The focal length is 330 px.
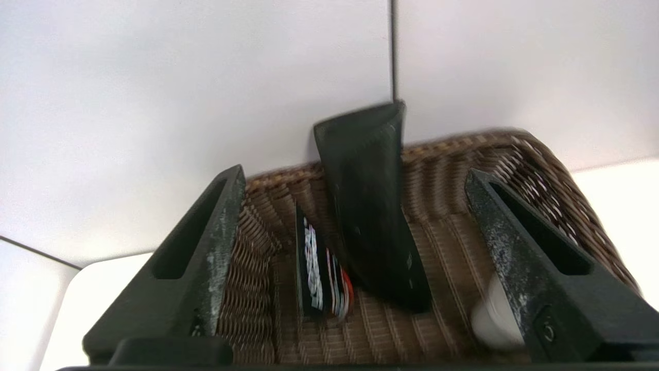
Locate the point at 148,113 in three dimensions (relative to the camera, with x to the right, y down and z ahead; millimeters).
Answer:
(-128, -52, 233)

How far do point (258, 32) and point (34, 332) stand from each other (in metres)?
0.405

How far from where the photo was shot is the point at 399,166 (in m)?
0.262

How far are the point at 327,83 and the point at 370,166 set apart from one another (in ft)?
0.224

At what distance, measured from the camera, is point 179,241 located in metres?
0.086

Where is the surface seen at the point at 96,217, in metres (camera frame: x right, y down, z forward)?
(-0.235, 0.030, 0.332)

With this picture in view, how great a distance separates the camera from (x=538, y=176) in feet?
0.862

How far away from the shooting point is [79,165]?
268 mm

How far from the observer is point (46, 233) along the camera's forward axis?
34.6 centimetres

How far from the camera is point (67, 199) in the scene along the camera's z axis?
303mm

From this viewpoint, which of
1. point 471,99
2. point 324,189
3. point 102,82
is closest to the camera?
point 102,82

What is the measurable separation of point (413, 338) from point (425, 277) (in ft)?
0.182

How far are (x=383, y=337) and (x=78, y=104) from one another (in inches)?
11.80

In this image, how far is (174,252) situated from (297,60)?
0.162m

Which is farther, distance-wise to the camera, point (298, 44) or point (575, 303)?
point (298, 44)

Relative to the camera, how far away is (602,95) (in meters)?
0.266

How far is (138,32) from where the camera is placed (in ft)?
0.611

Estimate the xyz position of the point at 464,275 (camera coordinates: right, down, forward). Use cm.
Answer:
(13.0, 8.5, 31.7)

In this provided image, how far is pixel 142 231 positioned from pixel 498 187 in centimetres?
36.9

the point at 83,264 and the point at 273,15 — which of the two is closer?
the point at 273,15

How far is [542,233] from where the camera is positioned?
0.092 meters

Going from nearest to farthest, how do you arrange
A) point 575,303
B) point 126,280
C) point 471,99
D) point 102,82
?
1. point 575,303
2. point 102,82
3. point 471,99
4. point 126,280
